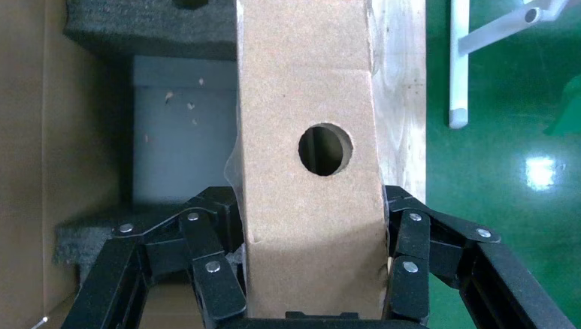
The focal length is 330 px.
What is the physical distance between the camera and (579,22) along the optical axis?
1.18 metres

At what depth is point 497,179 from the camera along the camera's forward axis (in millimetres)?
1207

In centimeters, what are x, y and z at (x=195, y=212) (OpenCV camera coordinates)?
(-3.4, 1.7, 11.7)

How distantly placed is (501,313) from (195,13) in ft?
1.31

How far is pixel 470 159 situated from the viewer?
118.4 centimetres

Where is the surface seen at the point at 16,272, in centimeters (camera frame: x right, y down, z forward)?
(-26.2, 10.3, 30.7)

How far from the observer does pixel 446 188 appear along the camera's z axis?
1185mm

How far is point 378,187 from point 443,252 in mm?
31

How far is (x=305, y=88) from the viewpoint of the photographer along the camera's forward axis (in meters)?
0.12

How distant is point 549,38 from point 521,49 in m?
0.12

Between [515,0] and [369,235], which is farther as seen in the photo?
[515,0]

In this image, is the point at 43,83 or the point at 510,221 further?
the point at 510,221

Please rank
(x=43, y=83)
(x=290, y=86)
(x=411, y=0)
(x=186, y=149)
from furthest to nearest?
(x=411, y=0)
(x=186, y=149)
(x=43, y=83)
(x=290, y=86)

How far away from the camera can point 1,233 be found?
29.1 cm

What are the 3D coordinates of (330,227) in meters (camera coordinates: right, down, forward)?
(0.014, 0.022, 0.117)

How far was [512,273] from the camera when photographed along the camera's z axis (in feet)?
0.30

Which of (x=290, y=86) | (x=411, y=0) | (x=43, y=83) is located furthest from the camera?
(x=411, y=0)

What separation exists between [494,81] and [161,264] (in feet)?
4.42

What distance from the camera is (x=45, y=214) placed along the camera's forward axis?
347 mm

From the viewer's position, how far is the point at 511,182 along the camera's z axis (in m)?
1.22

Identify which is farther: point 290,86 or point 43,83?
point 43,83

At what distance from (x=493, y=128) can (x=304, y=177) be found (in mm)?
1300

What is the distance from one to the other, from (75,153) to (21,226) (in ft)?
0.37
